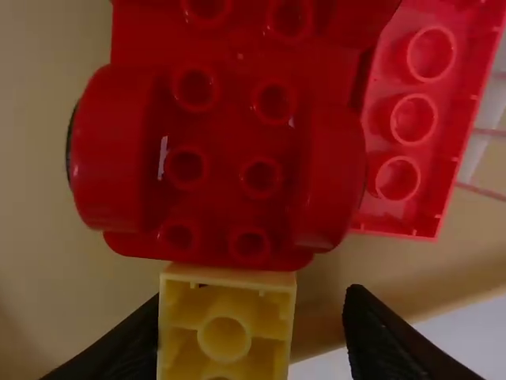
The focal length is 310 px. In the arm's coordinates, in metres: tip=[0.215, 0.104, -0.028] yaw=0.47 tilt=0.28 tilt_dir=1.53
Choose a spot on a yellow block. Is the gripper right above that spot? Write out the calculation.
Yellow block: pixel (223, 336)
Going straight down, the gripper lands at: (261, 305)
Error right in the image ≈ -0.012 m
Error up in the image ≈ 0.007 m (as if seen from straight overhead; perspective puts the point's pixel below the landing spot)
Image right, in the arm's axes = (cos(yaw), sin(yaw)) = (cos(0.47), sin(0.47)) = (0.892, 0.453)
Image up, in the arm's axes = (-sin(yaw), cos(yaw)) = (-0.453, 0.892)
Move = error right × image right + error up × image up = -0.012 × (0.892, 0.453) + 0.007 × (-0.453, 0.892) = (-0.014, 0.001) m
Goal = tip + move = (0.215, 0.104) + (-0.014, 0.001) = (0.201, 0.105) m
Distance to move = √((-0.014)² + 0.001²) = 0.014 m
Lined up (within 0.02 m)? 0.014 < 0.02, so yes
